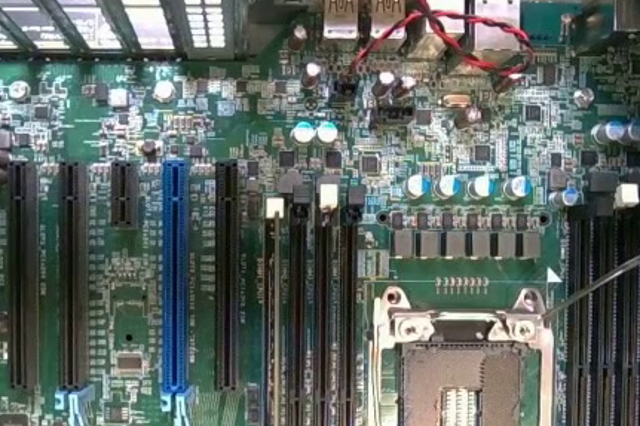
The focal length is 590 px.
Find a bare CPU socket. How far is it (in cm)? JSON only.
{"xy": [462, 404], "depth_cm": 23.9}
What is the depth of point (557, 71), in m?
0.237
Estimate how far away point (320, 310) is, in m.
0.235
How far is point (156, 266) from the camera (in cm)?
23.8
